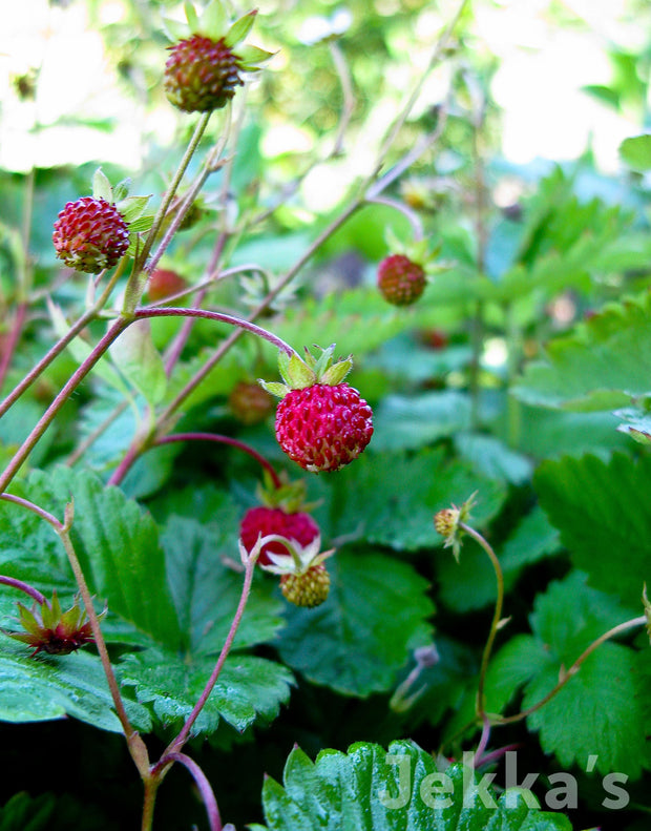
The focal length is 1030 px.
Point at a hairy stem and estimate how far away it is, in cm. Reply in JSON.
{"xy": [495, 617], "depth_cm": 14.2}
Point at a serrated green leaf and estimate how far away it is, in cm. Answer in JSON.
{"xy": [405, 504], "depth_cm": 18.6}
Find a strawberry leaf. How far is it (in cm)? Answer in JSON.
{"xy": [188, 681], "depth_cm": 13.7}
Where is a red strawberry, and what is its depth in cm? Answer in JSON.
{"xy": [319, 412], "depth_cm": 12.1}
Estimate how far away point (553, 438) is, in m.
0.222
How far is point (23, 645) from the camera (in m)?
0.128
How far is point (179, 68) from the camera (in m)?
0.119
